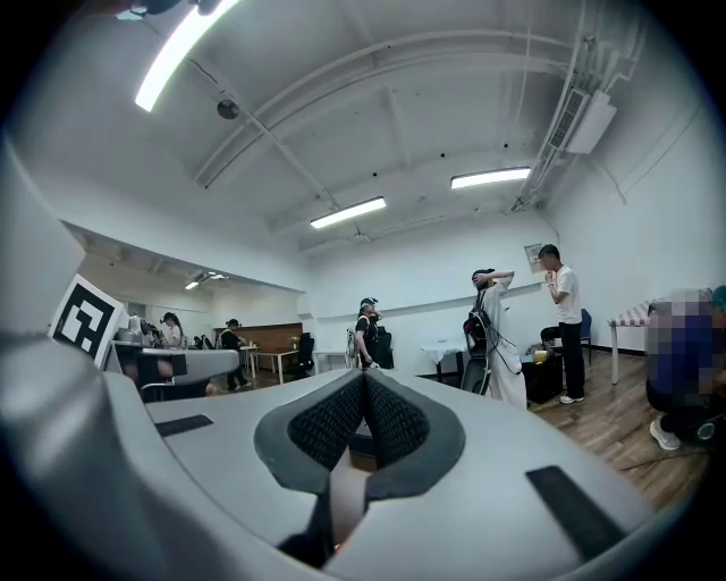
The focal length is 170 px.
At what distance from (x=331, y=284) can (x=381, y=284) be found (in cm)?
134.5

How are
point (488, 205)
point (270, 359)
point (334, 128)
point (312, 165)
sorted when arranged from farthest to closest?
point (270, 359) → point (488, 205) → point (312, 165) → point (334, 128)

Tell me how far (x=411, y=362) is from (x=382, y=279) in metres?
1.946

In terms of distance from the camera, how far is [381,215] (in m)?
3.690

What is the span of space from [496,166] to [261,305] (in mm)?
7366

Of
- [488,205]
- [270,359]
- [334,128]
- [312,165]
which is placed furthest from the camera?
[270,359]

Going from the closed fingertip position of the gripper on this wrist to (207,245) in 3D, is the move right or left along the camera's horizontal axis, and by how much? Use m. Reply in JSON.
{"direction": "left", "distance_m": 2.530}

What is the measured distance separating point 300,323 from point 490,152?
5834mm

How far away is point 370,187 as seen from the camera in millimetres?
2955

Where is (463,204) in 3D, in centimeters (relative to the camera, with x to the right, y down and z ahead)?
(211.5, -169.5, 318.1)

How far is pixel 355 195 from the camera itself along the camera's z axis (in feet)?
10.245

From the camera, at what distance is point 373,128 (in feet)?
6.206

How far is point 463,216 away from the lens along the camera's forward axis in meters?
3.509

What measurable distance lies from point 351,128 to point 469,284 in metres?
3.460

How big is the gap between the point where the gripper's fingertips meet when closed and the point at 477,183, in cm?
296.4

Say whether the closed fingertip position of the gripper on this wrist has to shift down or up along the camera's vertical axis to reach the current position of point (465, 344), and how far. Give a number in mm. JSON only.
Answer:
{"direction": "down", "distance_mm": 898}

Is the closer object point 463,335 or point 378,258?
point 463,335

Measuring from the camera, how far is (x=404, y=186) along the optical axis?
9.659 ft

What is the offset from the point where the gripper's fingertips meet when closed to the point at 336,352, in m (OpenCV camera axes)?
(-0.595, 1.443, 3.541)

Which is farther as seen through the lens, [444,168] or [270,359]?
[270,359]

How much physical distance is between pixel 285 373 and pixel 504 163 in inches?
274.97

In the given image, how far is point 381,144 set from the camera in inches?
84.29

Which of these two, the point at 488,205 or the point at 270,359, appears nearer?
the point at 488,205

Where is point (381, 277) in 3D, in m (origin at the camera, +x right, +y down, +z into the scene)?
(0.424, -0.170, 4.010)

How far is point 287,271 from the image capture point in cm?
394.9

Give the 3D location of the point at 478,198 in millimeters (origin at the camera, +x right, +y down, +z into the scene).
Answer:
(2409, -1825, 3025)

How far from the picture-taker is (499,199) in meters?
2.850
